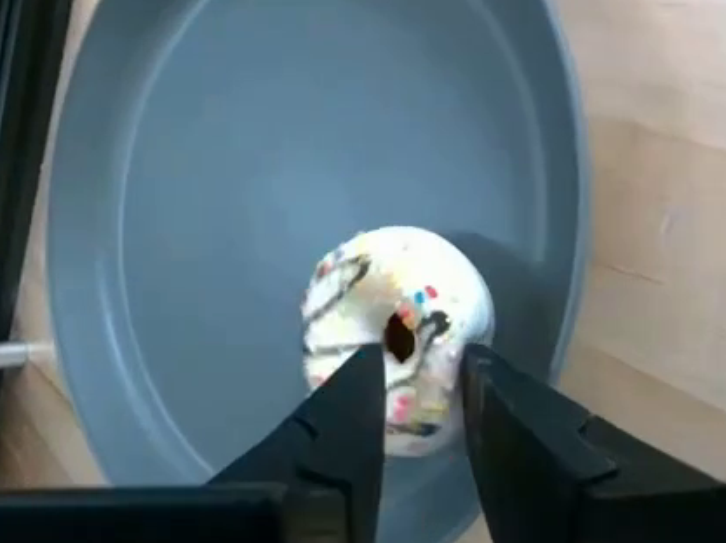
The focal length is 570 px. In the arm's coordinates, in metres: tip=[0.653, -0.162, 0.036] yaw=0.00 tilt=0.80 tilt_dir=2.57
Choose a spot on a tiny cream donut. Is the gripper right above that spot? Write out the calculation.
Tiny cream donut: pixel (394, 331)
Spot straight below the gripper: (433, 368)
Error right in the picture ≈ -0.008 m
Error up in the picture ≈ 0.007 m
Picture right, in the arm's axes = (cos(yaw), sin(yaw)) = (cos(0.00), sin(0.00)) = (1.000, 0.000)
Picture up, in the arm's axes = (-sin(yaw), cos(yaw)) = (0.000, 1.000)
Move = error right × picture right + error up × picture up = -0.008 × (1.000, 0.000) + 0.007 × (0.000, 1.000) = (-0.008, 0.007) m
Goal = tip + move = (0.653, -0.162) + (-0.008, 0.007) = (0.645, -0.155) m
Length of the move = √((-0.008)² + 0.007²) = 0.011 m
Lined up (within 0.02 m)? 0.011 < 0.02, so yes
